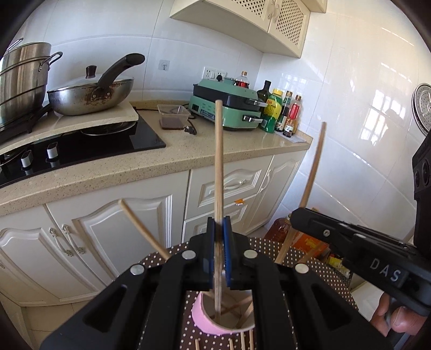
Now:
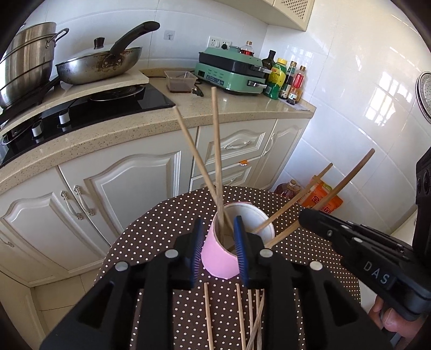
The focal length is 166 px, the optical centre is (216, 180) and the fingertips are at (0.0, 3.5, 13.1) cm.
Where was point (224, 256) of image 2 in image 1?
[213, 327]
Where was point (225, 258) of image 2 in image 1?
[215, 329]
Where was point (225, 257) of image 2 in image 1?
[215, 328]
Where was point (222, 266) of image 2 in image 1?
[212, 330]
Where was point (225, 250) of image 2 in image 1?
[214, 325]
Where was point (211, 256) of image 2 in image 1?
[201, 322]
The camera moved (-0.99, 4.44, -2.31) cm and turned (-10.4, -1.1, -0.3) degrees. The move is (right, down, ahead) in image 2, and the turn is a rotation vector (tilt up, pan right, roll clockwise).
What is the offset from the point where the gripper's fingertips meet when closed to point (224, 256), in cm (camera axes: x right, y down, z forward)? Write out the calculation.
Match in image 1: (213, 327)
Lens distortion: too large to triangulate
Depth: about 17.3 cm
Right of the camera: about 0.8 cm
Down from the camera: about 8.5 cm
From the fingertips = (right, down, depth) - fingertips = (0.8, 8.5, 17.3) - (0.0, 3.5, 13.1) = (0.8, 5.0, 4.2) cm
Between the fingers? no
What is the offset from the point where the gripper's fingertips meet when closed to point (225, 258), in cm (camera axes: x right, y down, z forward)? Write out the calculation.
Match in image 1: (215, 329)
Lens distortion: too large to triangulate
Depth: about 17.5 cm
Right of the camera: about 1.0 cm
Down from the camera: about 9.0 cm
From the fingertips = (right, down, depth) - fingertips = (1.0, 9.0, 17.5) - (0.0, 3.5, 13.1) = (1.0, 5.5, 4.4) cm
Between the fingers? no
